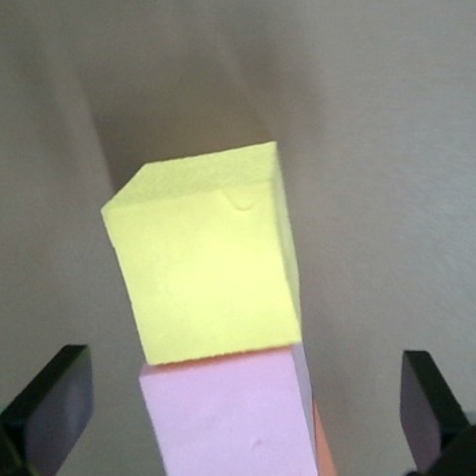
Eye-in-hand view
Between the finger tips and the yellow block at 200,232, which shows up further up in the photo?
In the photo, the yellow block at 200,232 appears further up.
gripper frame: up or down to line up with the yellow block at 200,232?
Shift up.
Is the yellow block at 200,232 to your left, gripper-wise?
yes
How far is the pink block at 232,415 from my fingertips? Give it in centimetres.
3.6 centimetres from the fingertips.
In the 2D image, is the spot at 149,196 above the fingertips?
Yes.
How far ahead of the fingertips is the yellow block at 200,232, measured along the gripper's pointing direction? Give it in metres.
Looks like 0.008 metres.
